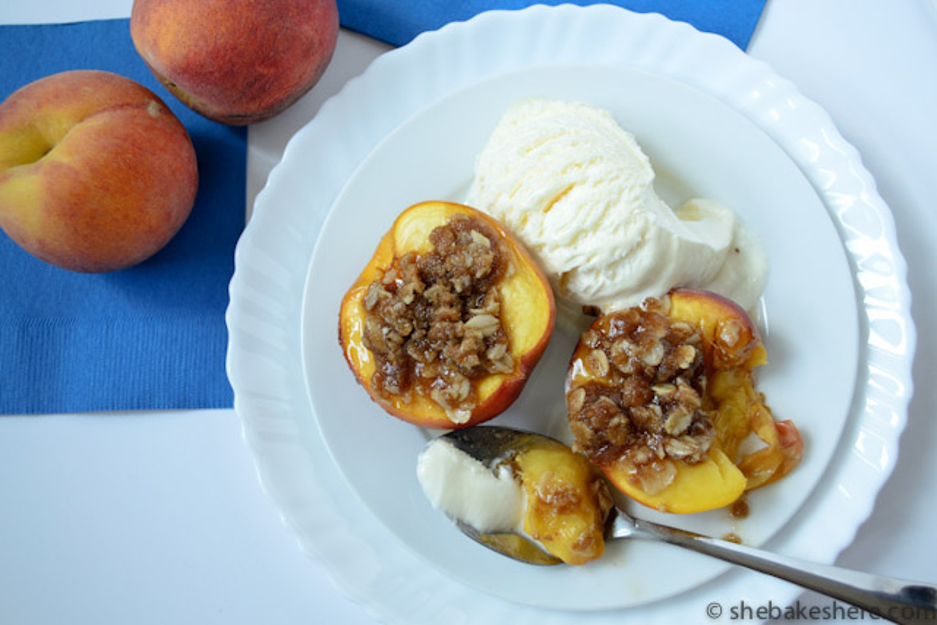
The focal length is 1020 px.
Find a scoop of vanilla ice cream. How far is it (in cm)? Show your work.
Pixel: (605, 211)
Opposite edges: (488, 144), (757, 299)
Apparent size = √((757 - 488)² + (299 - 144)²) = 310 px
Real size ≈ 9.9 cm
Distance = focal length × real size / apparent size = 1020 × 9.9 / 310 = 32.6 cm
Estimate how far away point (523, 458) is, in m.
0.318
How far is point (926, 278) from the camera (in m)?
0.344
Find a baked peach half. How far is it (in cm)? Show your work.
Pixel: (678, 403)
Opposite edges: (599, 318), (754, 488)
Apparent size = √((754 - 599)² + (488 - 318)²) = 230 px
Real size ≈ 6.8 cm
Distance = focal length × real size / apparent size = 1020 × 6.8 / 230 = 30.2 cm
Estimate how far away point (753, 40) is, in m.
0.368
